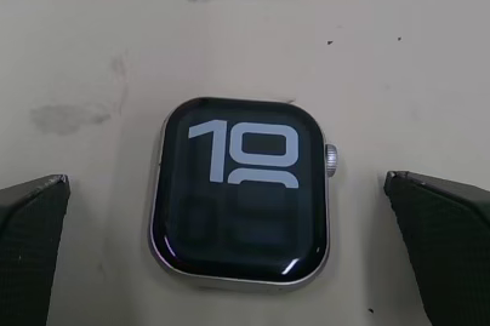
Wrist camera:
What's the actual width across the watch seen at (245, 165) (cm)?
Maybe 3.5cm.
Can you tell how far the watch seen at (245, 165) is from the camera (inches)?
3.9in or so.
